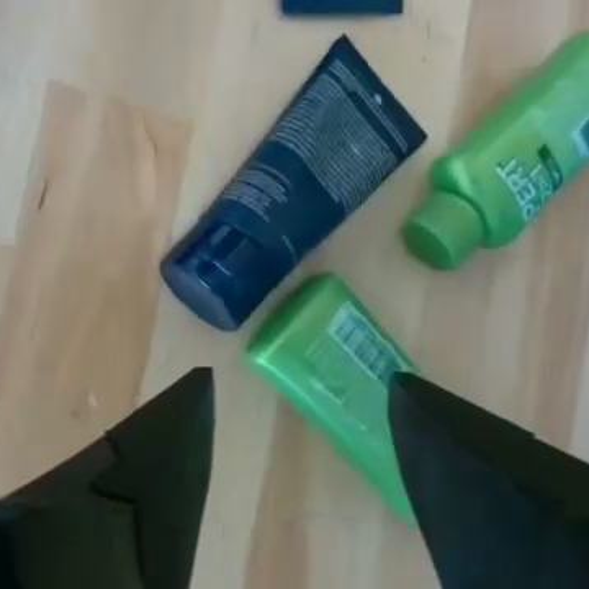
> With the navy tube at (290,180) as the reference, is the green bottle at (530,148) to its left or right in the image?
Right
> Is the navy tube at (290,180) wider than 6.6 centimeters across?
No
